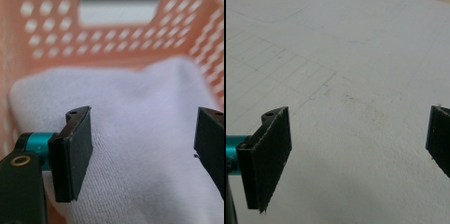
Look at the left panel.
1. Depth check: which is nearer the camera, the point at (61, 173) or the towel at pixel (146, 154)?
point at (61, 173)
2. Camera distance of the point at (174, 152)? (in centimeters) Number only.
18.5
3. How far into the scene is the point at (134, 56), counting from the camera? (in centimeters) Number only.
24.5
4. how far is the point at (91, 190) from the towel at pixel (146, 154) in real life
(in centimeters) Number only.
5.6
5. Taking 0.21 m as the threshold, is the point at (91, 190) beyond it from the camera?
No
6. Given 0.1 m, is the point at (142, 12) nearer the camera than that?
No
